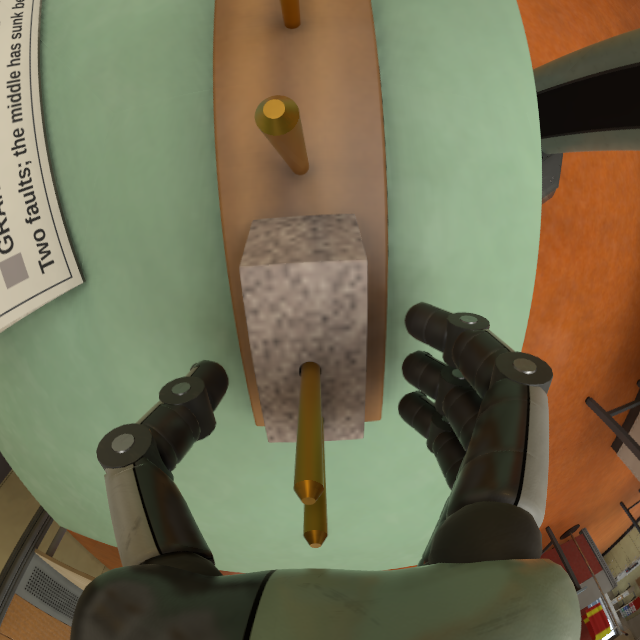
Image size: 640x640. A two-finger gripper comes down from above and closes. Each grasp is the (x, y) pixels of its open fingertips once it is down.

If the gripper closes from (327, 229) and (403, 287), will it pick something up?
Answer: No

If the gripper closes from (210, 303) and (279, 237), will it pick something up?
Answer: No

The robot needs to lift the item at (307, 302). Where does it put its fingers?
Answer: [[233, 416], [384, 396]]

